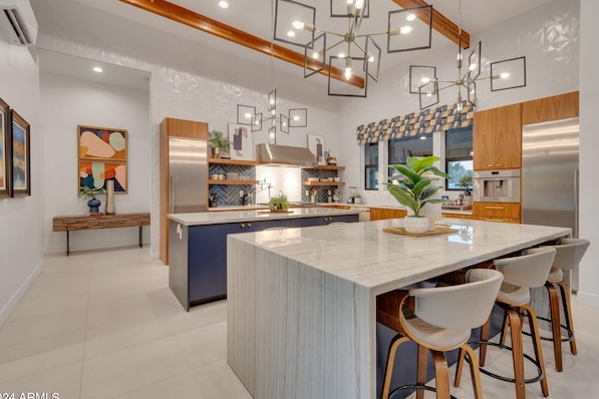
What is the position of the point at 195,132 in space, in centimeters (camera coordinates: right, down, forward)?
(-170, -109, 494)

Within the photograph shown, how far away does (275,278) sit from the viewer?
1.46 m

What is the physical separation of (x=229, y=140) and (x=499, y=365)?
201 inches

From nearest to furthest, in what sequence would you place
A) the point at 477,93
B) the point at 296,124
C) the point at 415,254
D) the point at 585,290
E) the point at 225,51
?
1. the point at 415,254
2. the point at 585,290
3. the point at 477,93
4. the point at 225,51
5. the point at 296,124

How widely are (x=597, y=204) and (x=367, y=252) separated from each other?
2989 mm

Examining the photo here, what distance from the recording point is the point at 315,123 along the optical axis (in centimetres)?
712

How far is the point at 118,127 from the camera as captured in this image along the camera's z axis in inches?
246

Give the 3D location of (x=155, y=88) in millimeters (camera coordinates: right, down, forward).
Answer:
(-2395, -1841, 5057)

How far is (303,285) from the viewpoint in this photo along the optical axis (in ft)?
4.12

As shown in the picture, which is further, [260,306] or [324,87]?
[324,87]

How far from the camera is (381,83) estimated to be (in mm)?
6418

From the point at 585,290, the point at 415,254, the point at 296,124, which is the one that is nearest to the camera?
the point at 415,254

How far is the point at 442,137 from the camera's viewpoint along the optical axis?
5391 millimetres

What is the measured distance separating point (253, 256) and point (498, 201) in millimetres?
3720

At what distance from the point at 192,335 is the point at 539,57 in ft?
18.1

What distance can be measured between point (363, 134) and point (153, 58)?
170 inches

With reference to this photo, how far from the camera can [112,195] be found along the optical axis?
19.7ft

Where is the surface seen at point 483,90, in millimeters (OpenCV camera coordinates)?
(2931, -1733, 4690)

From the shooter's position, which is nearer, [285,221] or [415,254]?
[415,254]

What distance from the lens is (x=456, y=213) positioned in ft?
14.5

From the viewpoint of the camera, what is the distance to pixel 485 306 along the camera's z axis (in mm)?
1127

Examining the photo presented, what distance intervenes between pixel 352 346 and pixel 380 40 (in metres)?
5.63

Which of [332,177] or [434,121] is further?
[332,177]
